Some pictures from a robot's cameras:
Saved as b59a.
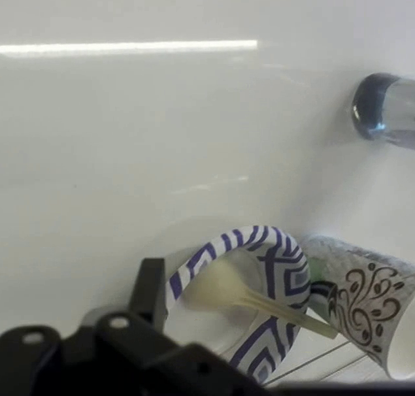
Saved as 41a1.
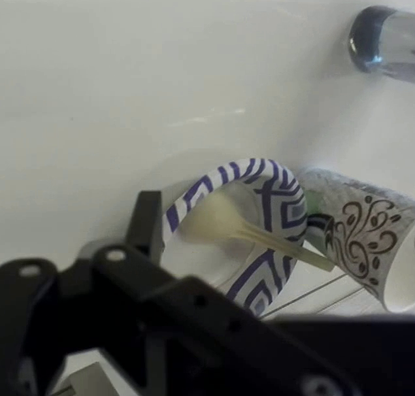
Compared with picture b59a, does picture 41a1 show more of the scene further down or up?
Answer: down
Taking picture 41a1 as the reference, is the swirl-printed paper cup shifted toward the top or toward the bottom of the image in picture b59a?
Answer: toward the bottom
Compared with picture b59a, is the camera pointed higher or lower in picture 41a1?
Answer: lower
